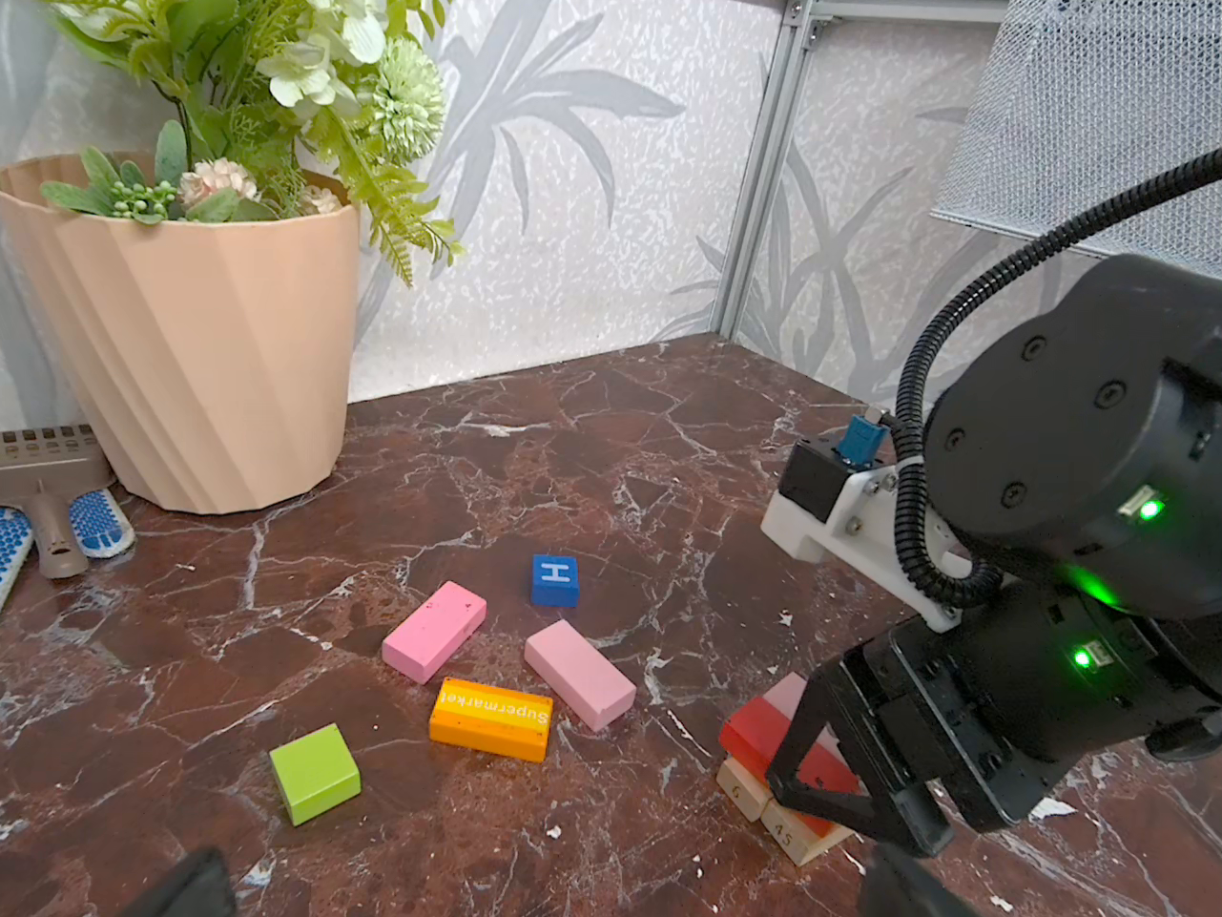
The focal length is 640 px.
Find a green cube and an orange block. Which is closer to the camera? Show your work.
Green cube: at (317, 771), depth ≈ 28.4 cm
Orange block: at (488, 719), depth ≈ 31.5 cm
Compare the depths: 28.4 < 31.5
Closer to the camera: green cube
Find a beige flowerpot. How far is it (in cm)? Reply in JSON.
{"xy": [196, 318], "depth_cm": 35.1}
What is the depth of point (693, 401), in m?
0.698
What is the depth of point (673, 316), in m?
0.890
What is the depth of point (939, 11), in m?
0.663
